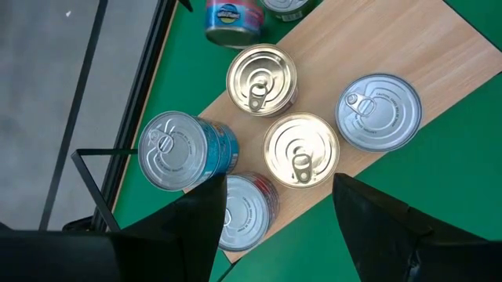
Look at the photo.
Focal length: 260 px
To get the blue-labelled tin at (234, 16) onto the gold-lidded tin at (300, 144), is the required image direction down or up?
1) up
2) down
2) down

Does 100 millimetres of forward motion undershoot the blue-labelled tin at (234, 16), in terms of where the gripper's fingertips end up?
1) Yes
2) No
1) Yes

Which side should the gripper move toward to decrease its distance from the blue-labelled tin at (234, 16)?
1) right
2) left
2) left

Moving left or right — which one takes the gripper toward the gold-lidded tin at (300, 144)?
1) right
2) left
1) right

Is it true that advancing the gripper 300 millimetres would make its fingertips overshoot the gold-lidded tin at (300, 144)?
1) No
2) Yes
2) Yes

